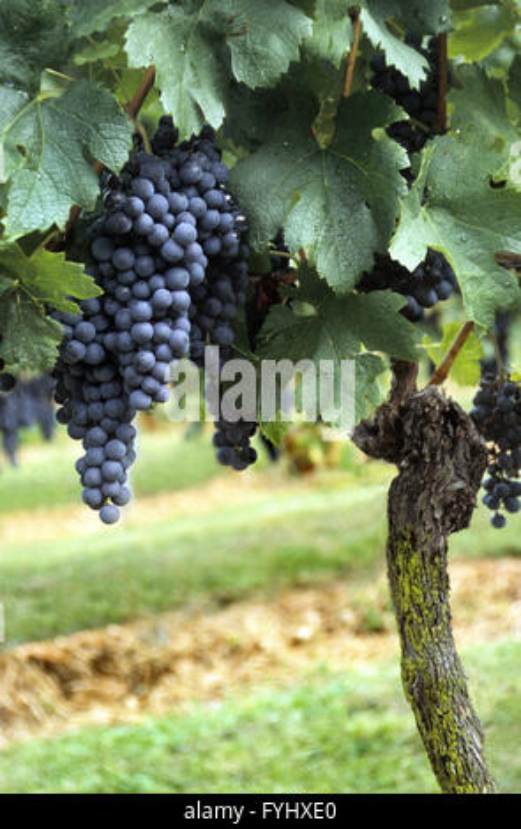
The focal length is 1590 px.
How far does the bunch of blue grapes at (151,300) lie from the point of view of this shot in centimetres?
Answer:
91.5 cm
How far does the large green leaf at (327,189) lie from the point of view of this shot in centimetres?
Answer:
94.9 cm
How far does the spot at (140,23) lie from the point of view of this shot in centimetres?
Answer:
87.6 cm
How far does the spot at (195,182) lie from the point of view of this shot in centimetres?
Answer:
92.7 cm
